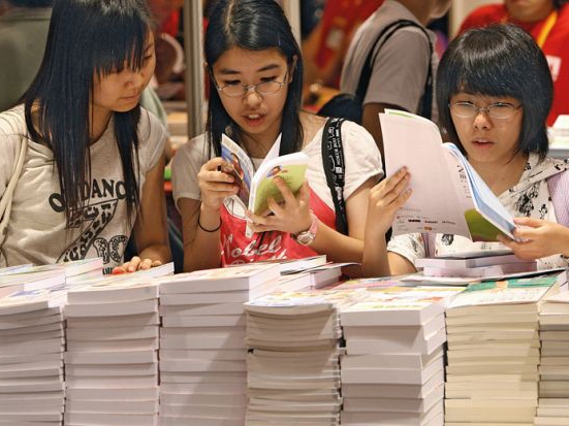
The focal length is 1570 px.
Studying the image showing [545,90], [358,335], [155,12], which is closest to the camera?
[358,335]

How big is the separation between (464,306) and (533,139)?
3.64 ft

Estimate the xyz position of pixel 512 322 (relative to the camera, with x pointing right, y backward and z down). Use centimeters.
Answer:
(49, -335, 23)

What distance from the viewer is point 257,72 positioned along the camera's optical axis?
473 cm

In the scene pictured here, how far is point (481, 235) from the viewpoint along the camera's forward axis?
402 centimetres

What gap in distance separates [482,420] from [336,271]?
3.16 feet

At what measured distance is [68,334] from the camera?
12.4ft

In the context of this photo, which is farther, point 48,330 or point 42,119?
point 42,119

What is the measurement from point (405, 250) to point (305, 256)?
1.06 ft

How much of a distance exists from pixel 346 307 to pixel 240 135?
1.66 metres

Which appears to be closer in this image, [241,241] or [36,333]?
[36,333]

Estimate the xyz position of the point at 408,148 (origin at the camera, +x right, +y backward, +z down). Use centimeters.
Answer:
(31, -392, -16)

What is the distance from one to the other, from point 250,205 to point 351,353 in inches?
36.1

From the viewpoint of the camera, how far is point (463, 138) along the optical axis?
4392mm

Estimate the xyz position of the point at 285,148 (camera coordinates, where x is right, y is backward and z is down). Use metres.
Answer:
(0.00, -4.84, -0.20)

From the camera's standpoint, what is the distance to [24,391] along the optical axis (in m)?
3.81

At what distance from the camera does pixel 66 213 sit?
476 cm

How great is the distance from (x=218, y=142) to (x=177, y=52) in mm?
3030

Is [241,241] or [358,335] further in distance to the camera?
[241,241]

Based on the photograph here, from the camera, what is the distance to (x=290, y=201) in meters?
4.23

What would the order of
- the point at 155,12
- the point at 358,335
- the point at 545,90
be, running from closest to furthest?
1. the point at 358,335
2. the point at 545,90
3. the point at 155,12

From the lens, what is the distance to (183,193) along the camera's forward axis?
4916 millimetres

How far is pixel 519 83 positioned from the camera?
13.9 feet
